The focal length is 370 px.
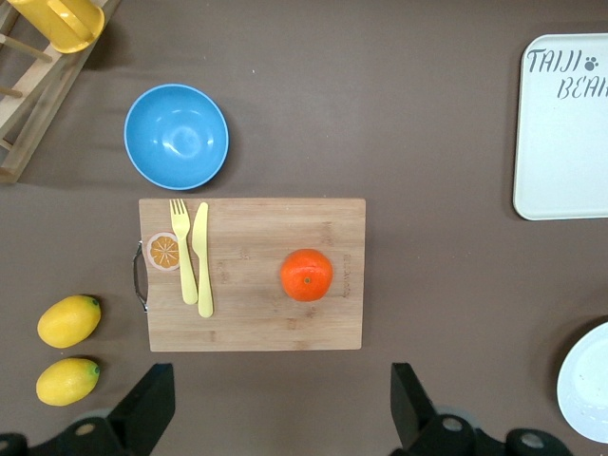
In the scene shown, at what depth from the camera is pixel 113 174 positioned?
20.75 inches

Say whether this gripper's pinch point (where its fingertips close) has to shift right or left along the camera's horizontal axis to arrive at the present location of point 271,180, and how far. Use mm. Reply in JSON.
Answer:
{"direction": "left", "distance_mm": 42}

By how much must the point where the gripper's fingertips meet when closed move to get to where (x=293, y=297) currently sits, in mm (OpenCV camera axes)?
(-9, 29, 345)

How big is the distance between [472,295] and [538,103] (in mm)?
304

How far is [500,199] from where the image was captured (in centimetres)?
55.7

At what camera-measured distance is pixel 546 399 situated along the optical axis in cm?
61.8

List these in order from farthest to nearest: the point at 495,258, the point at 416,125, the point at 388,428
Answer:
the point at 388,428
the point at 495,258
the point at 416,125

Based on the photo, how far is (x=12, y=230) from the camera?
53.5 centimetres

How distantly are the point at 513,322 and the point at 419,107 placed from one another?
374mm

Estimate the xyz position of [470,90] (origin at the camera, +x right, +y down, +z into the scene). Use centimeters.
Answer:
(23.6, -20.4, 52.8)

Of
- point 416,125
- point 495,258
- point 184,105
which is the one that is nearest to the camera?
point 184,105

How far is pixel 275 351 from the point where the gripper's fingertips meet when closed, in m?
0.433

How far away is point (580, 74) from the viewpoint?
529 millimetres

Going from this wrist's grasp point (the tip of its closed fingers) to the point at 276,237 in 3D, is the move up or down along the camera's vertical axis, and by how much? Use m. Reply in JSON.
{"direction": "up", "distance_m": 0.054}

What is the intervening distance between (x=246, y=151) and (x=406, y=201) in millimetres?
247

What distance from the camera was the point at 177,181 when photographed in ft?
1.627

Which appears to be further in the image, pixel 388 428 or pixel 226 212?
pixel 388 428

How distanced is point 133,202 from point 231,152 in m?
0.162

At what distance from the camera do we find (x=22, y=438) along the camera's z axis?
0.329 feet

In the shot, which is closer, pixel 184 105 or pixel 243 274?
pixel 184 105

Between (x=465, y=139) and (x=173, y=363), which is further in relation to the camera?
(x=173, y=363)

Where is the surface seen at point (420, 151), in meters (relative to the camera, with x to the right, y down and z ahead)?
(0.166, -0.118, 0.540)

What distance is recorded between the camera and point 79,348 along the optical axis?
57.0 centimetres

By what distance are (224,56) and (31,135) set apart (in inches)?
11.10

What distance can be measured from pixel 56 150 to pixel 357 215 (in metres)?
0.440

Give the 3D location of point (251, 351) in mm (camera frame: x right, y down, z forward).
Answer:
(-88, 189, 581)

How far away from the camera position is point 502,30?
516mm
